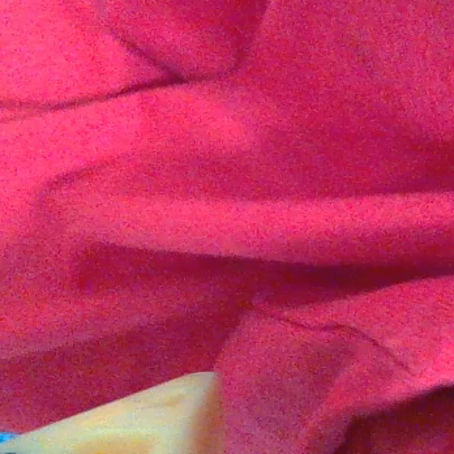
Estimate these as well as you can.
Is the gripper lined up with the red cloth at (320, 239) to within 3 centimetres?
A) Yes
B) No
A) Yes
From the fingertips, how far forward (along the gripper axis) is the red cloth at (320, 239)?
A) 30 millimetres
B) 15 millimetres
A) 30 millimetres
